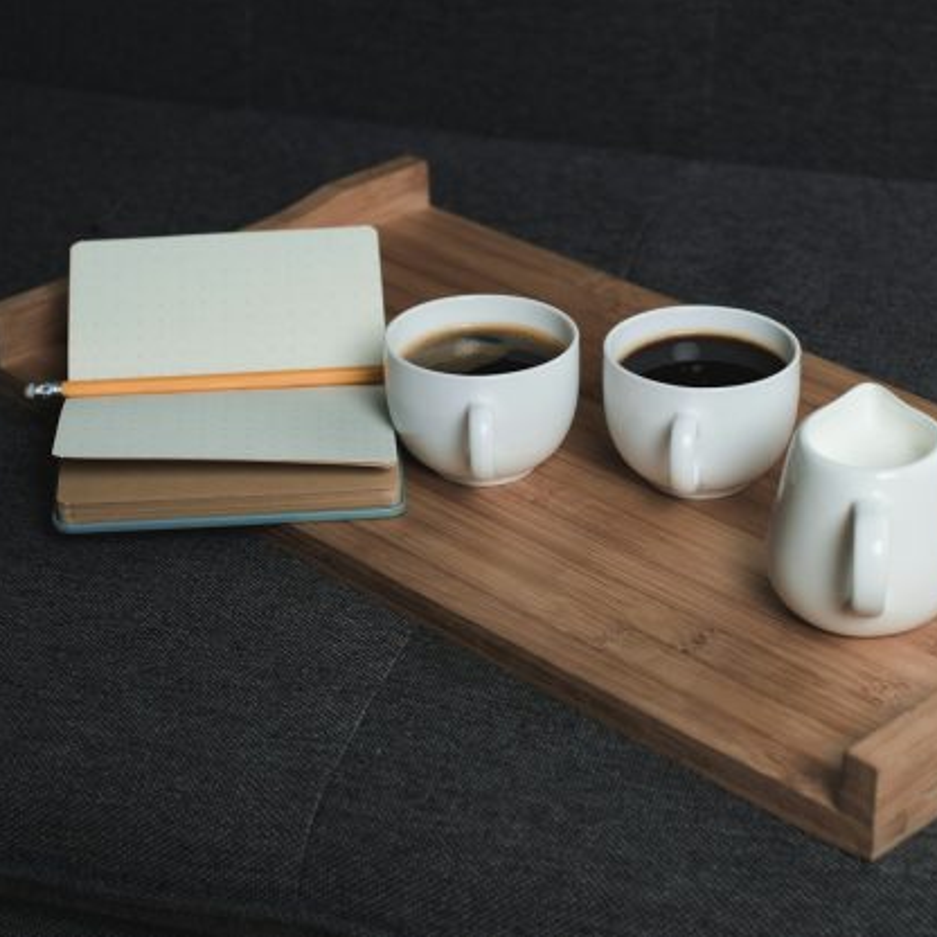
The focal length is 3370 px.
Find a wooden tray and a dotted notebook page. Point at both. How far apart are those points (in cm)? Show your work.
Wooden tray: at (701, 573), depth ≈ 129.1 cm
Dotted notebook page: at (226, 302), depth ≈ 143.6 cm
Offset across the image ≈ 22.3 cm
Depth offset = 143.6 − 129.1 = 14.5 cm
Total distance = √(offset across the image² + depth offset²) = √(22.3² + 14.5²) = 26.6 cm
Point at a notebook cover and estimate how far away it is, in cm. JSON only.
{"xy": [221, 487], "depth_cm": 135.0}
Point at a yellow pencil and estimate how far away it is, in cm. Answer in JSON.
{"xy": [208, 381], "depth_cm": 141.0}
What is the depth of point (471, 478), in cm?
134.1
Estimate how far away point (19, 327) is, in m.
1.508
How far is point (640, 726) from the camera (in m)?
1.237
